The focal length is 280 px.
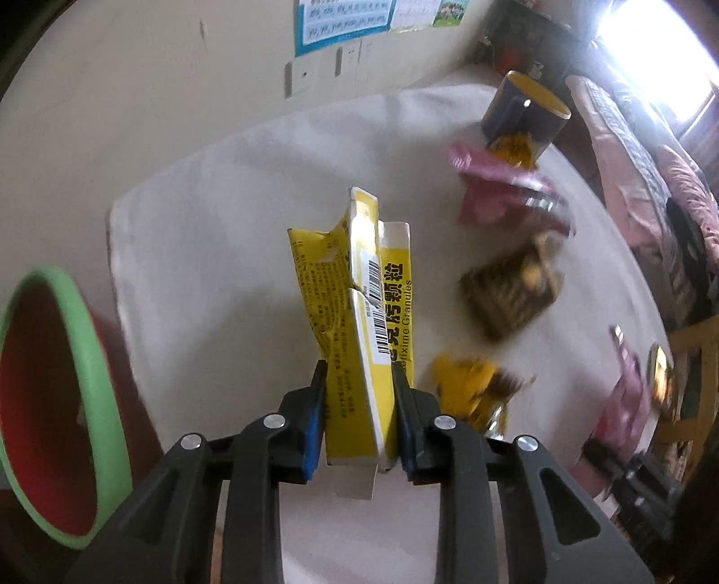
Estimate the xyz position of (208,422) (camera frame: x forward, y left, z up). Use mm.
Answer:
(129, 86, -67)

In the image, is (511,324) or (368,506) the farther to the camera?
(511,324)

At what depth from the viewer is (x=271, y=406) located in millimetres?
139

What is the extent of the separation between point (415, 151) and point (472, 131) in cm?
9.4

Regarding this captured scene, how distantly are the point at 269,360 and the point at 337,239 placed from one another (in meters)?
0.08

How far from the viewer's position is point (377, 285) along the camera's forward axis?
0.10 m

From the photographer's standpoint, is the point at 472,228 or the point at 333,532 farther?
the point at 472,228

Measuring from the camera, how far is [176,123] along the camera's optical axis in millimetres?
275

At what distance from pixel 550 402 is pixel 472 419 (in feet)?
0.29

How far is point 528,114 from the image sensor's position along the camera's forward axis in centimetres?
18.4

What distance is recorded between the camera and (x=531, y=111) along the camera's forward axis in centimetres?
17.9

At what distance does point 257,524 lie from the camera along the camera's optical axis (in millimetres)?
40

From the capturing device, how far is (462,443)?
65mm

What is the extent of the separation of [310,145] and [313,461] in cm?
22.5

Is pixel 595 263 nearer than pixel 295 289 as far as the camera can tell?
No

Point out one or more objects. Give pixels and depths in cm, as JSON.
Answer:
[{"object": "flattened yellow medicine box", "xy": [364, 314], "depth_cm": 9.6}, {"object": "tabletop", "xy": [233, 188], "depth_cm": 18.1}]

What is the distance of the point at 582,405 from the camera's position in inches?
6.42

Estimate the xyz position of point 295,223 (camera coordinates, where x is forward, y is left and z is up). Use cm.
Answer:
(17.8, 4.4, 5.4)
